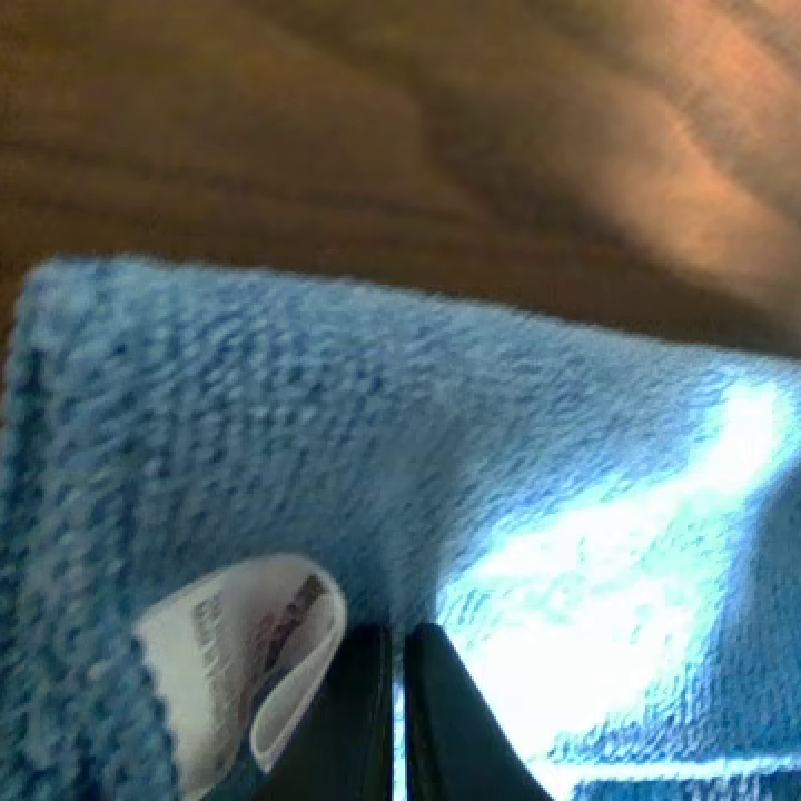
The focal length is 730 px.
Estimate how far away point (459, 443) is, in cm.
9.0
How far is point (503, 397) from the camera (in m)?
0.091
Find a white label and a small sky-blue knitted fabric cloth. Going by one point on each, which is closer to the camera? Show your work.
White label: at (243, 630), depth: about 8.3 cm
Small sky-blue knitted fabric cloth: at (739, 552), depth: about 12.7 cm
Depths: 8.3 < 12.7
Closer: white label
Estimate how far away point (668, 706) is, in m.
0.129
